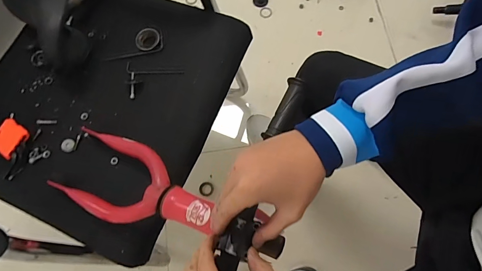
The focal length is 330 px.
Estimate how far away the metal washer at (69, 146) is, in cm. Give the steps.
Edge pixels: (60, 145), (75, 145)
True size ≈ 2.6 cm
Size in the image = 75 − 60 = 15 px
Depth = focal length × true size ÷ size in the image = 330 × 2.6 ÷ 15 = 57.2 cm
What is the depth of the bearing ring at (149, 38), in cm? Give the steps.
Edge pixels: (135, 39), (160, 39)
True size ≈ 4.7 cm
Size in the image = 160 − 135 = 25 px
Depth = focal length × true size ÷ size in the image = 330 × 4.7 ÷ 25 = 62.0 cm
